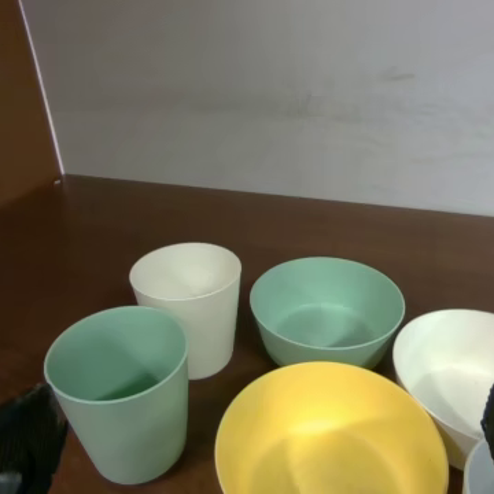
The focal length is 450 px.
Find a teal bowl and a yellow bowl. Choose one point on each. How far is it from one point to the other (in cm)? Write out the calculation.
Teal bowl: at (327, 303), depth ~ 40.9 cm
Yellow bowl: at (327, 432), depth ~ 28.7 cm
Gap across the image ~ 7.0 cm
Depth gap = 40.9 - 28.7 = 12.2 cm
Straight-line distance = sqrt(gap across the image**2 + depth gap**2) = sqrt(7.0**2 + 12.2**2) = 14.1 cm
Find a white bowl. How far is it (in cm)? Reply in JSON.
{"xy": [461, 349], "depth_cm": 34.1}
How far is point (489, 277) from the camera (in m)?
0.458
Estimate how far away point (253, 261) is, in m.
0.488
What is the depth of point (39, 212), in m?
0.611
